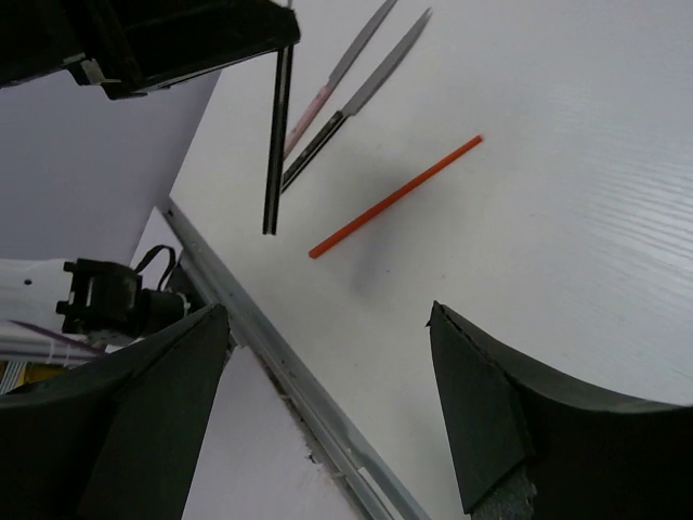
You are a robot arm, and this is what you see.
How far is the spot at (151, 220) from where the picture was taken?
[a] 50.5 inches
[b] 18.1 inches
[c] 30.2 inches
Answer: c
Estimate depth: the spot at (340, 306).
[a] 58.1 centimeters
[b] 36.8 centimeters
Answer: b
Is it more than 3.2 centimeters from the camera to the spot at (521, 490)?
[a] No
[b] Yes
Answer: b
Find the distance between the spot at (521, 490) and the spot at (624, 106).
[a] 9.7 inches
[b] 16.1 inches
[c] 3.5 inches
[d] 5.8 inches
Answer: a
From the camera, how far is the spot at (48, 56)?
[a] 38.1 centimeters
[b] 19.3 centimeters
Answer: b
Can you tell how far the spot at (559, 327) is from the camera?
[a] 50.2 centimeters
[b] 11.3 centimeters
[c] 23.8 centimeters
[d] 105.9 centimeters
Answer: c
